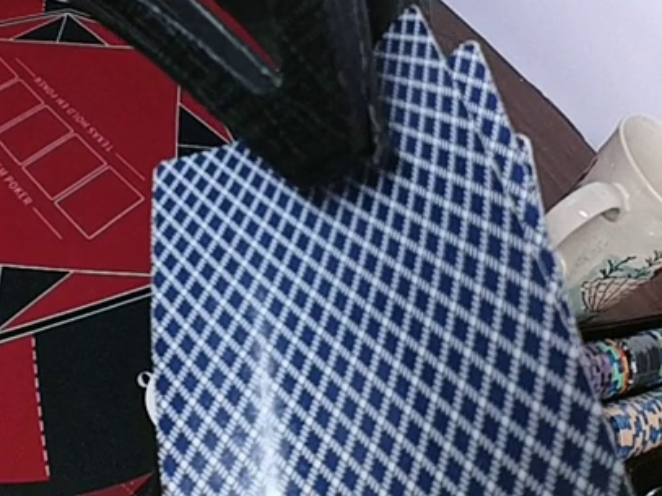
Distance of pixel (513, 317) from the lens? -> 68 mm.
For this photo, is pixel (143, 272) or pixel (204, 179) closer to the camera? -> Pixel (204, 179).
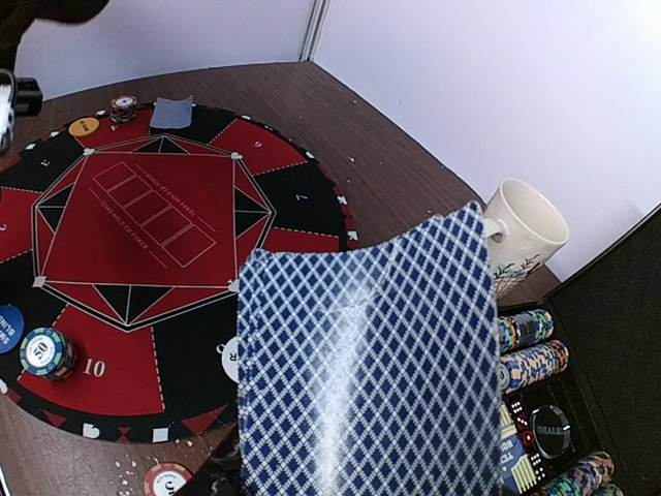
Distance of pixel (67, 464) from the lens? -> 173 mm.
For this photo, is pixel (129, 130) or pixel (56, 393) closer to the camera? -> Pixel (56, 393).
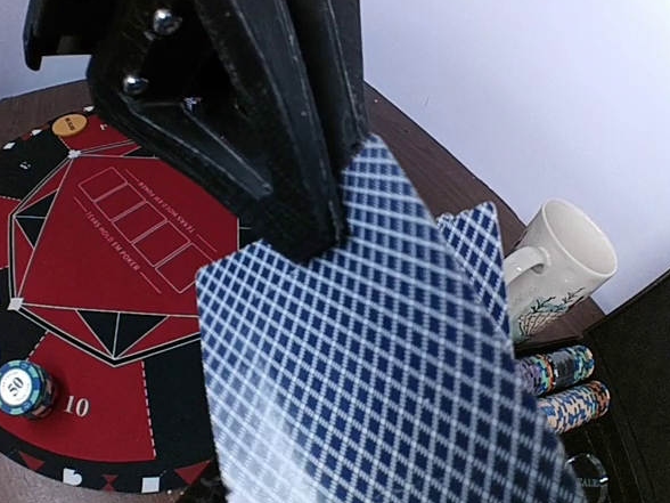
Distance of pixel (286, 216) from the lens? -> 85 mm.
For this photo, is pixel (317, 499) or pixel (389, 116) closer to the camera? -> Pixel (317, 499).
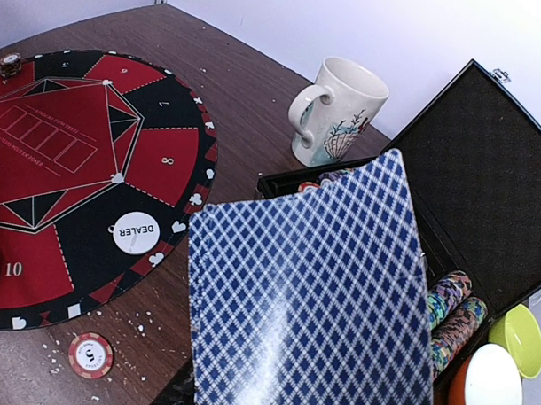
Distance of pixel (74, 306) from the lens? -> 215 mm.
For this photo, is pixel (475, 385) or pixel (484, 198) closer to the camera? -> Pixel (475, 385).
